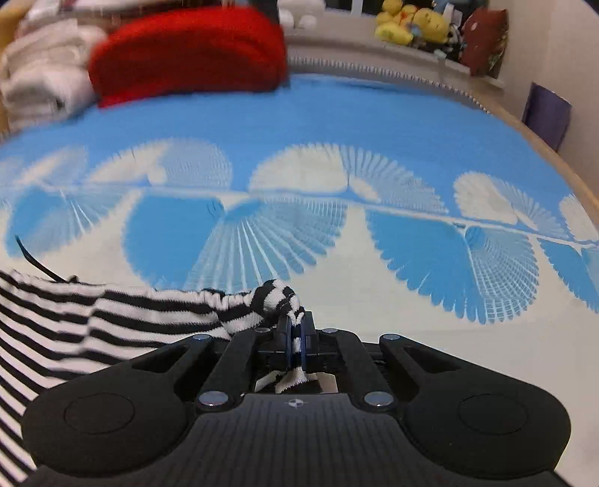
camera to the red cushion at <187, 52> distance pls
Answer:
52.1 centimeters
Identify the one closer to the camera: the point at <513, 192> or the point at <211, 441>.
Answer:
the point at <211, 441>
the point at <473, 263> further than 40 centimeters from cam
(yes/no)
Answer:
no
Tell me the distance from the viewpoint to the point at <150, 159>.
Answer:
39.8 centimeters
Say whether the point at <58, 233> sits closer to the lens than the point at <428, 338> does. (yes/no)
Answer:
no
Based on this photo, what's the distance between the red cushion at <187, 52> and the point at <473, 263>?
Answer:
73.5 centimeters
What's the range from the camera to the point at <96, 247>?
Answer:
26.7 centimeters
